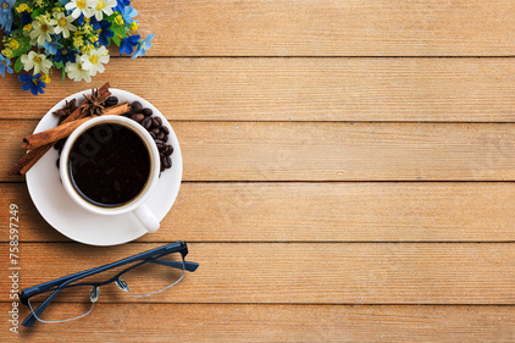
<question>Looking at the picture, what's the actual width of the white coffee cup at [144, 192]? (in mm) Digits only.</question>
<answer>78</answer>
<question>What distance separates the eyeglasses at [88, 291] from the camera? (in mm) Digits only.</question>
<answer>569</answer>
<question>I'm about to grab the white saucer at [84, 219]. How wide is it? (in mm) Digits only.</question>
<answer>130</answer>
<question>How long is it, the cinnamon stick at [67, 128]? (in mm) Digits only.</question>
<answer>92</answer>
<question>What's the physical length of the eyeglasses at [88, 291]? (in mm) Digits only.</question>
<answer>162</answer>
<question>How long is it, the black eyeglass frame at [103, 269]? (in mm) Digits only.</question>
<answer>148</answer>
